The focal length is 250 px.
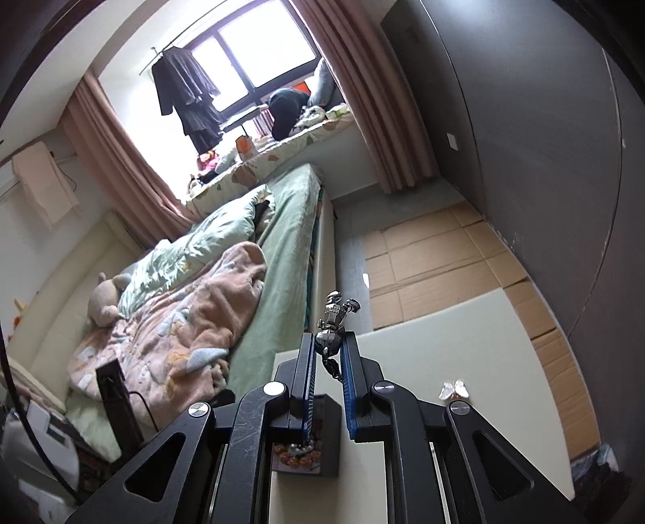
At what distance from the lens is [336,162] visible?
157.2 centimetres

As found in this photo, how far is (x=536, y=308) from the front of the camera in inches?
25.03

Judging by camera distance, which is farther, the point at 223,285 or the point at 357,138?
the point at 357,138

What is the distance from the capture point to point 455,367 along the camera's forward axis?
0.297m

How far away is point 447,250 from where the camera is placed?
104.6 centimetres

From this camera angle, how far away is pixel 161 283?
101.8 cm

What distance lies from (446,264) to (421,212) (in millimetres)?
474

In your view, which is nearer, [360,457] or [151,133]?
[360,457]

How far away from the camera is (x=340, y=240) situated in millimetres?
1503

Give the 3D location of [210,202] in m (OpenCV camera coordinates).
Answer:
(-0.913, -0.592, 1.755)

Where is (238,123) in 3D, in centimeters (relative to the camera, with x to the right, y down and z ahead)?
(-63.8, -112.3, 146.8)

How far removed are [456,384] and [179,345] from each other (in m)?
0.579

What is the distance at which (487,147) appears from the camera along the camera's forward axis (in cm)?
71.4

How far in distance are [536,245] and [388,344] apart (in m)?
0.708

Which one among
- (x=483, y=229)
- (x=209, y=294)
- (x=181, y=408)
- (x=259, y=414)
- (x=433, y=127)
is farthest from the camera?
(x=433, y=127)

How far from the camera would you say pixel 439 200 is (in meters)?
1.344

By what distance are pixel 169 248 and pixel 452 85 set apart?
1.628 meters
